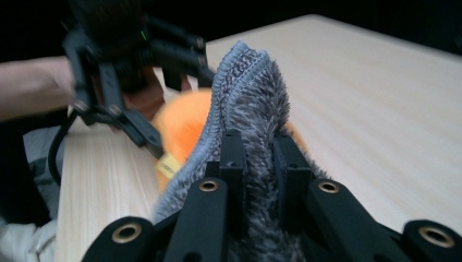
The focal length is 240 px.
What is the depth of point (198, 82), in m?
0.197
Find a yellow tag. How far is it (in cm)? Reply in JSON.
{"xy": [167, 166], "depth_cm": 13.9}
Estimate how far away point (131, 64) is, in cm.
20.1
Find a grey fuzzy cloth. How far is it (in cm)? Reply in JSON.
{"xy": [248, 109], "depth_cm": 9.3}
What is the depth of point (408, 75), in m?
0.361
